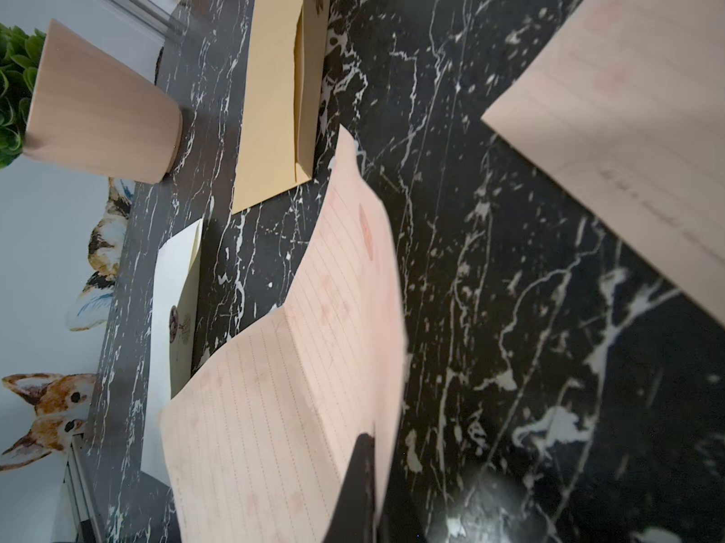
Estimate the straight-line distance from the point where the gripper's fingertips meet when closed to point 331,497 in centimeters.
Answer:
4.5

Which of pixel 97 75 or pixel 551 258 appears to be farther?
pixel 97 75

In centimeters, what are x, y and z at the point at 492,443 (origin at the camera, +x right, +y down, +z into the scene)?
(4.4, 5.4, 9.9)

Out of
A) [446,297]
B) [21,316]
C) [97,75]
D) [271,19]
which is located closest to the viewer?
[446,297]

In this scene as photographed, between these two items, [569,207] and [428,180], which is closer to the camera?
[569,207]

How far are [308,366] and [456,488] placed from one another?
8.1 centimetres

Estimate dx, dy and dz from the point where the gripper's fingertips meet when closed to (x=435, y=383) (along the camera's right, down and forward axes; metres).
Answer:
(0.023, -0.011, 0.022)

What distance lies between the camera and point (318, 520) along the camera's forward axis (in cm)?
12.0

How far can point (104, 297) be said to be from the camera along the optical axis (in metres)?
0.569

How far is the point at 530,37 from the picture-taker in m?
0.111

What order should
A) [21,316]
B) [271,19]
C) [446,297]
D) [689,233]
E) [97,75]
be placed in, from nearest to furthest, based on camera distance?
[689,233] < [446,297] < [271,19] < [97,75] < [21,316]

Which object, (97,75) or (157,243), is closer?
(97,75)

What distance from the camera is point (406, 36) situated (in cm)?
15.5

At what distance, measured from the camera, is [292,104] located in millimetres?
215

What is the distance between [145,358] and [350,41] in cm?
36.8

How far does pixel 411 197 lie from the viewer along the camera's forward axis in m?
0.137

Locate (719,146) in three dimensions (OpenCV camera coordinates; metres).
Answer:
(0.091, -0.030, 0.073)

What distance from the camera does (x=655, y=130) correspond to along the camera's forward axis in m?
0.082

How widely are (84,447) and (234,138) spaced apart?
1.706 feet

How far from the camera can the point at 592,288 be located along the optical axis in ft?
0.286

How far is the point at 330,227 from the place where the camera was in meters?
0.156

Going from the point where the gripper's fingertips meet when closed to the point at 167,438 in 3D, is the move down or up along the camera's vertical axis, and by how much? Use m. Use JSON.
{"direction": "down", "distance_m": 0.039}

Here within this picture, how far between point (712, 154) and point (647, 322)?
4.3cm

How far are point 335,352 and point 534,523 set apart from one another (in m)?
0.089

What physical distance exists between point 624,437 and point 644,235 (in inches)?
2.04

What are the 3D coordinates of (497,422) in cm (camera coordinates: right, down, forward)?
(4.5, 4.7, 9.9)

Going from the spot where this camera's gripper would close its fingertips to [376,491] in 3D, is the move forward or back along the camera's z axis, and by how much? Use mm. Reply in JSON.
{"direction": "back", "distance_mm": 23}
